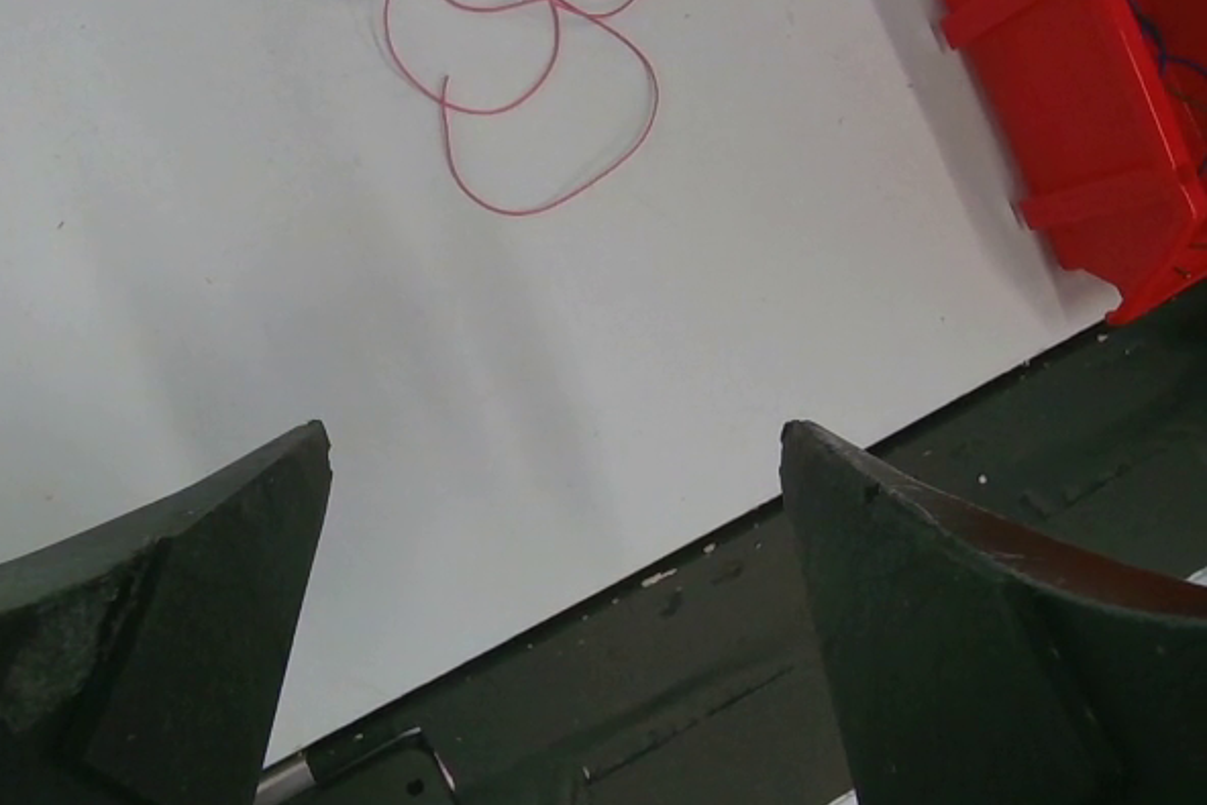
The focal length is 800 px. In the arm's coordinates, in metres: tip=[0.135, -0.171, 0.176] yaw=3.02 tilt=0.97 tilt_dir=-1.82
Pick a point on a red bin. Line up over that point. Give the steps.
Red bin: at (1077, 15)
Where the gripper would land: (480, 424)
Gap right in the picture ≈ 0.219 m
Gap up in the picture ≈ 0.153 m
Picture right, in the arm's axes = (cos(yaw), sin(yaw)) = (cos(3.02), sin(3.02)) = (-0.993, 0.121)
Picture up, in the arm's axes = (-sin(yaw), cos(yaw)) = (-0.121, -0.993)
Move = gap right × picture right + gap up × picture up = 0.219 × (-0.993, 0.121) + 0.153 × (-0.121, -0.993) = (-0.236, -0.125) m
Target = tip + move = (0.135, -0.171) + (-0.236, -0.125) = (-0.101, -0.296) m
Distance to move = √((-0.236)² + (-0.125)²) = 0.267 m
Lined up before the move (within 0.02 m)? 0.267 ≥ 0.02, so no
